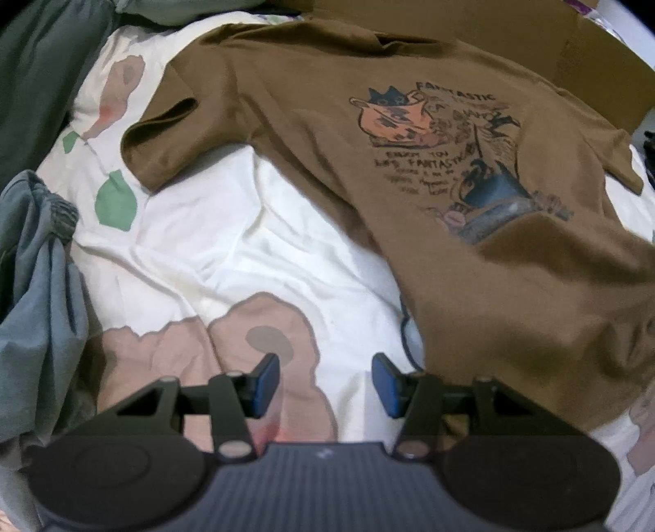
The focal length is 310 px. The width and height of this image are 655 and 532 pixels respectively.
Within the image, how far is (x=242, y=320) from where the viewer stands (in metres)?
0.201

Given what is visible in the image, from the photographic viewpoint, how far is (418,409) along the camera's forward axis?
7.4 cm

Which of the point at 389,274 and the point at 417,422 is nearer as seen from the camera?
the point at 417,422

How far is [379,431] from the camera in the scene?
0.581 ft

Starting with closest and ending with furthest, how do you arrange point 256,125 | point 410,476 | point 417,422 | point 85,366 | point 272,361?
point 410,476
point 417,422
point 272,361
point 85,366
point 256,125

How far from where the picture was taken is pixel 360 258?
22.6 centimetres

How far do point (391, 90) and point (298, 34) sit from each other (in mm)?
151

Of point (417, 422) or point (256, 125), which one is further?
point (256, 125)

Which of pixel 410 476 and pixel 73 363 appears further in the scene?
pixel 73 363

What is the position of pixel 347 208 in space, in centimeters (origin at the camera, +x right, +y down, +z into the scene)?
(1.6, -5.9, 22.6)

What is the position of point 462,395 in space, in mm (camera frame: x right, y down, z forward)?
(44, 36, 86)

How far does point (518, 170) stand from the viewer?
0.821 feet

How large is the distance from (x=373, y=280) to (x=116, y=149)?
29.9 cm

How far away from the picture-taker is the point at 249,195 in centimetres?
23.1

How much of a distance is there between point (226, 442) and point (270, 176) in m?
0.227

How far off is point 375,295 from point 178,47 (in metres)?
0.408

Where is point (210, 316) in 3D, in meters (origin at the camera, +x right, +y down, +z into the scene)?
(-0.081, 0.022, 0.198)

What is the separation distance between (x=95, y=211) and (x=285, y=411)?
0.246 metres

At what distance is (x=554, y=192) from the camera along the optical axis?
0.796 ft

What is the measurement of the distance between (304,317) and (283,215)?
0.274ft

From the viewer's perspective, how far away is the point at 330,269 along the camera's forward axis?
0.221 m

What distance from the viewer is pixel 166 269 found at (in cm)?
20.7

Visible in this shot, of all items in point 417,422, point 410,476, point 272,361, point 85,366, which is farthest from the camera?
point 85,366
